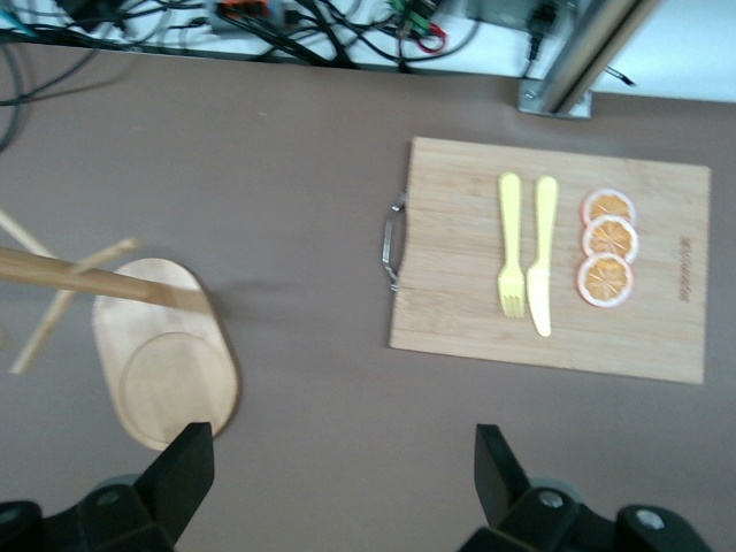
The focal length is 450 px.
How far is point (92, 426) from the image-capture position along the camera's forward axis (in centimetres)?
49.4

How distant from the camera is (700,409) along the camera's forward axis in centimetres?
47.0

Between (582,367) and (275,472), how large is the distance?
34.6cm

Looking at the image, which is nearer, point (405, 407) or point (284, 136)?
point (405, 407)

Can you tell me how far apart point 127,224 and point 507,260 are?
439 millimetres

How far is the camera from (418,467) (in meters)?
0.474

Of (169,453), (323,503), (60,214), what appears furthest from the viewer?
(60,214)

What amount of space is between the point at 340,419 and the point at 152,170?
0.366 meters

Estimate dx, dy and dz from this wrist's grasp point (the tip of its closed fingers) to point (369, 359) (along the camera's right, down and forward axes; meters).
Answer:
(0.008, 0.024, 0.327)

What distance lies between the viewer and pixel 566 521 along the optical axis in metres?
0.097

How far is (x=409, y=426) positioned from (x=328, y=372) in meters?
0.106

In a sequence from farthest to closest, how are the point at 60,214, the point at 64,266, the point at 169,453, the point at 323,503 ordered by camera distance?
the point at 60,214 → the point at 323,503 → the point at 64,266 → the point at 169,453

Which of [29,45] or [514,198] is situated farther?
[29,45]

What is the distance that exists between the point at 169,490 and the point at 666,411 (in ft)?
1.693

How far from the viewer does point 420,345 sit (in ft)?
1.561

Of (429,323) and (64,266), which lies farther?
(429,323)

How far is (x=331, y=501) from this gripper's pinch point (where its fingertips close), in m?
0.356

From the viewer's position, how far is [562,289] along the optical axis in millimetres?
475

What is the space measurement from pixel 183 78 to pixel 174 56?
0.106 ft

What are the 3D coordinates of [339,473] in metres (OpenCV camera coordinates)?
(-0.034, 0.206, 0.477)

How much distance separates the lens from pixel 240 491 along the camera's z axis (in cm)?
47.8

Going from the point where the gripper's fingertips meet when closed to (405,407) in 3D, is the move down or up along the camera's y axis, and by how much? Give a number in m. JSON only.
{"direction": "down", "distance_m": 0.075}

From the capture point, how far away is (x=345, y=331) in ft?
1.628

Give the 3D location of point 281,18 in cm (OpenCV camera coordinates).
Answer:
(-10.8, -31.3, 52.9)

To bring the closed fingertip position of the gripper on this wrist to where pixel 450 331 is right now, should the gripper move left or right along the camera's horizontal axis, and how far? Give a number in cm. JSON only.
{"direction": "right", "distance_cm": 9.4}

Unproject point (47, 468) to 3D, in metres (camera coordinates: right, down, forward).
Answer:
(-0.359, 0.208, 0.490)

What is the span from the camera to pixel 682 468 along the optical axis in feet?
1.519
